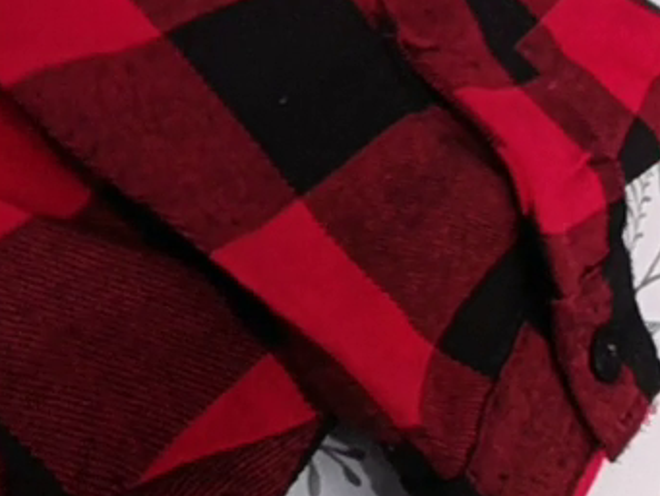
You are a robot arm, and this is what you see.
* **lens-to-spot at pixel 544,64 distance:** 6 inches
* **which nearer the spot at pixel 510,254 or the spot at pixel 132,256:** the spot at pixel 132,256
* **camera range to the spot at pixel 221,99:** 4 inches
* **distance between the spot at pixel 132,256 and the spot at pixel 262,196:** 1 inch
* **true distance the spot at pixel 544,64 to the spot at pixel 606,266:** 2 inches
